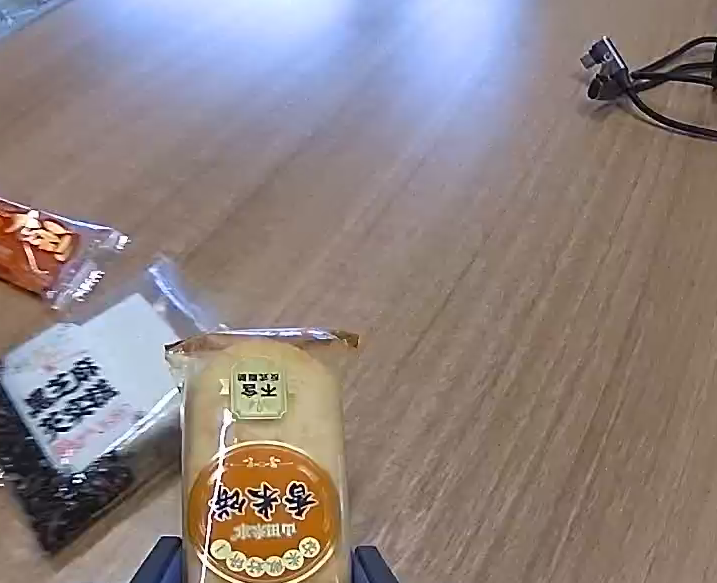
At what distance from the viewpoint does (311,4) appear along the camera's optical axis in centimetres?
44.9

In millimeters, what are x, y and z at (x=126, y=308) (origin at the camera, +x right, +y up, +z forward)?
(-76, -5, 239)

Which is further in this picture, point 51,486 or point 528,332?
point 528,332

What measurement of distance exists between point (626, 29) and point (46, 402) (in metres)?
0.43

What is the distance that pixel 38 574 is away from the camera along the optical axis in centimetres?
19.3

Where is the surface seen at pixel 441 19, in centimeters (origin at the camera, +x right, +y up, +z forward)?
(5.4, 17.0, 44.3)

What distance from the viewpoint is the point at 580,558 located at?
0.692 feet

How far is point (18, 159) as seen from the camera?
12.98 inches

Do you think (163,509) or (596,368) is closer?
(163,509)

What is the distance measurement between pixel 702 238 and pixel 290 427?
0.826 ft

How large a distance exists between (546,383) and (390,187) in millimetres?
115

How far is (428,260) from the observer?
0.967 ft

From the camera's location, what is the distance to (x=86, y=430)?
0.677 feet

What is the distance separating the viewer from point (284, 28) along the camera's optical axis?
424 millimetres

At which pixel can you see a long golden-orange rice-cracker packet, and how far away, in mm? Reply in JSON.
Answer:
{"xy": [265, 510], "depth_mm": 134}

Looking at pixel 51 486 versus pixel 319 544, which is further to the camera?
pixel 51 486

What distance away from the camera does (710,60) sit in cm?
44.7

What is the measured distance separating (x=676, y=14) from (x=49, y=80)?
1.415 feet
